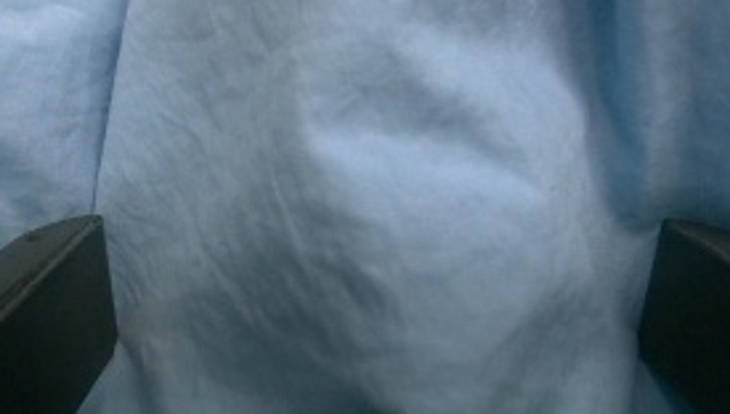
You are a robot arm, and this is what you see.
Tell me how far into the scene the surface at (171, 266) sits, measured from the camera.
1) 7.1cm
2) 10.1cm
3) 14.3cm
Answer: 1
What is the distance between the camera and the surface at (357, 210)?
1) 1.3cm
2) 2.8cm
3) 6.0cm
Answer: 3
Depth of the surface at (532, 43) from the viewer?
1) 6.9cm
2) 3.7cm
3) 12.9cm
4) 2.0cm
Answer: 1
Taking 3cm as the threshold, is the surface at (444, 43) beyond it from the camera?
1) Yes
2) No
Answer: 1
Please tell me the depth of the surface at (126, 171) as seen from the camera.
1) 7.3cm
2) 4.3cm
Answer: 1
